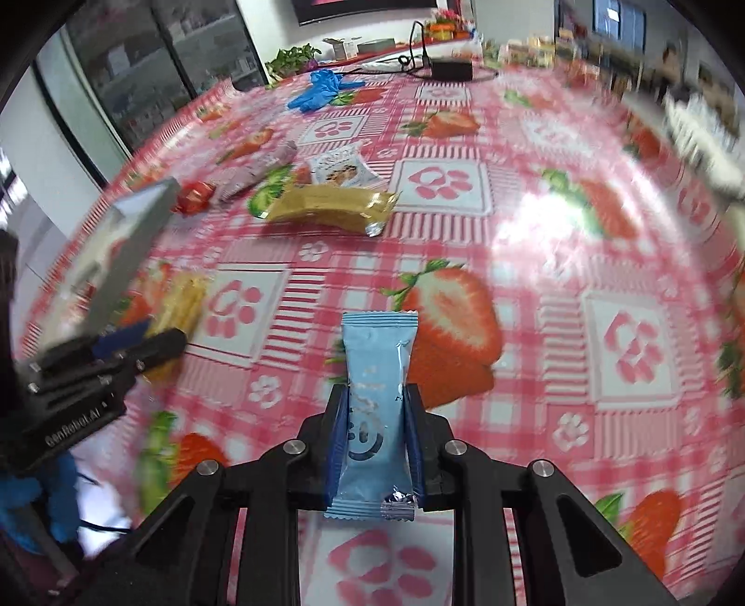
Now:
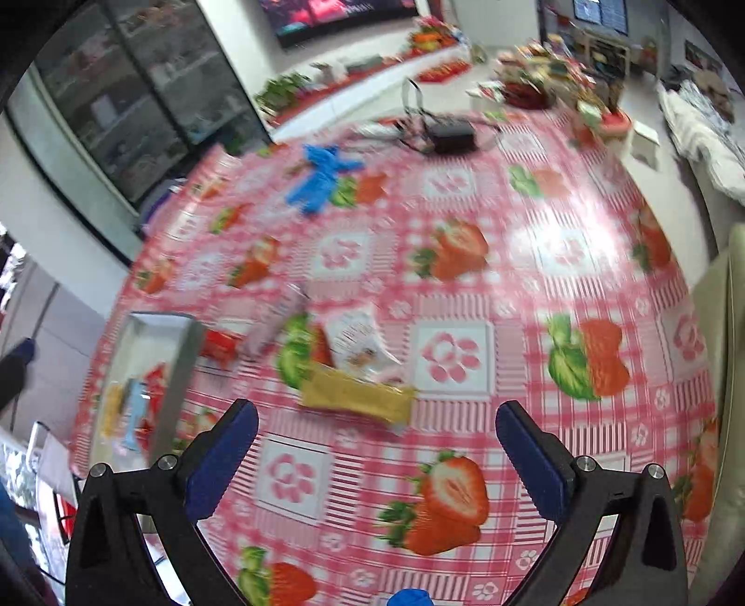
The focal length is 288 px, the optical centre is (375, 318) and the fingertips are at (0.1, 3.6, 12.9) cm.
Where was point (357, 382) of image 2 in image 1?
[333, 187]
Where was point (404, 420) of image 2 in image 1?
[384, 226]
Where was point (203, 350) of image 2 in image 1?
[175, 205]
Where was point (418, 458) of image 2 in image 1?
[399, 268]
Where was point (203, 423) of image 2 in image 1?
[154, 275]
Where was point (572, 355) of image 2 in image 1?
[574, 197]
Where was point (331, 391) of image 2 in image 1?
[302, 198]
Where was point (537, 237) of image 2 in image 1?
[528, 126]
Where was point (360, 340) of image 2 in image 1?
[343, 161]
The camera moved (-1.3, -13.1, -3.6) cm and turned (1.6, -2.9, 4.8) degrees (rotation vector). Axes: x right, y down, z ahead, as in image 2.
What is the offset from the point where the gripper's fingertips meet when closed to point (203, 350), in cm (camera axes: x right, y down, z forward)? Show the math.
Same point in image 1: (175, 205)
Lens distortion: too large to triangulate
Depth ~ 27.2 cm
Right of the camera ~ -18.8 cm
Down from the camera ~ 3.5 cm
Offset = (right, down, depth) - fingertips = (-18.8, 3.5, 27.2) - (0.1, 3.6, 12.9) = (-18.9, -0.1, 14.3) cm
Would the fingertips close on that exact spot? no
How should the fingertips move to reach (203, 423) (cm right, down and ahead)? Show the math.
Same point in image 1: (154, 275)
Lens distortion: too large to triangulate
Depth ~ 25.6 cm
Right of the camera ~ -18.7 cm
Down from the camera ~ 11.3 cm
Offset = (right, down, depth) - fingertips = (-18.7, 11.3, 25.6) - (0.1, 3.6, 12.9) = (-18.8, 7.7, 12.7) cm
Would the fingertips close on that exact spot? no
